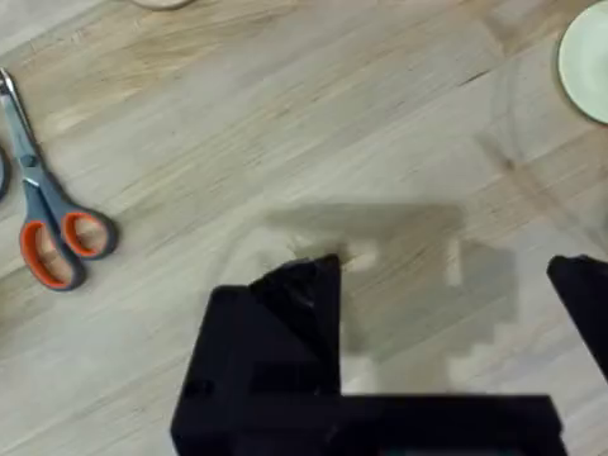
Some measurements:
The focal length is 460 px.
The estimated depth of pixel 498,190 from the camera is 16 inches.
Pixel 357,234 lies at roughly 16 inches from the camera.
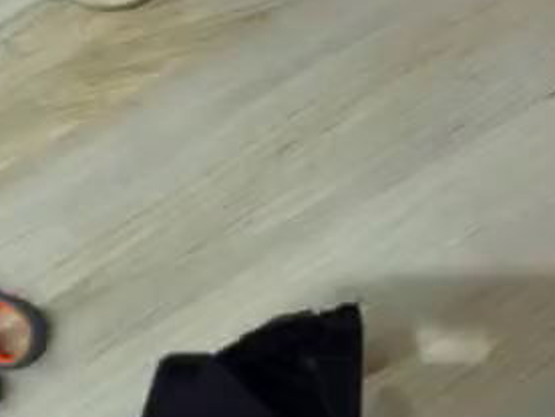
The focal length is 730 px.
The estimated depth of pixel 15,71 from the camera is 20 inches.
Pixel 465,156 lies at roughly 17 inches from the camera.
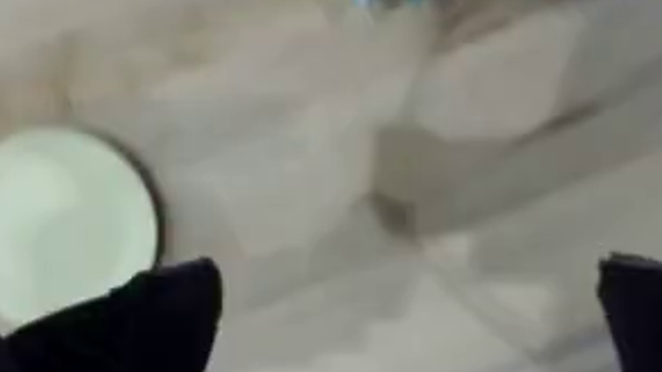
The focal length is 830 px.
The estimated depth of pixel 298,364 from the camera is 18 inches.
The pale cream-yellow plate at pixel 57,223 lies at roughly 19 inches from the camera.
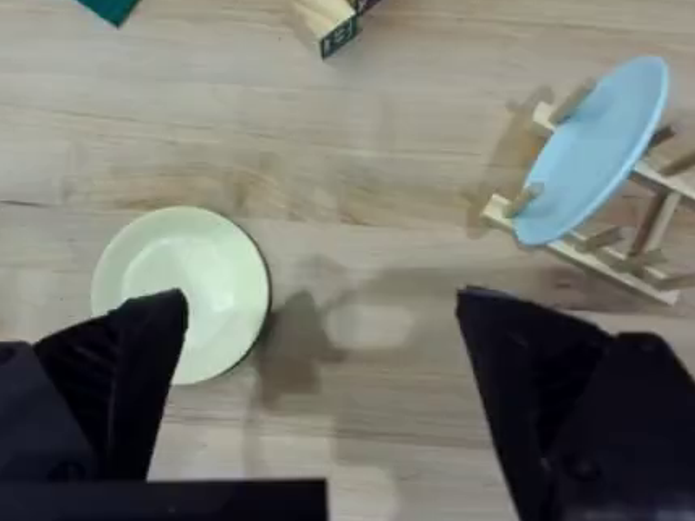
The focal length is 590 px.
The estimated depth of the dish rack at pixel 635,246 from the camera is 15 inches.
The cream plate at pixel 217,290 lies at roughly 15 inches from the camera.
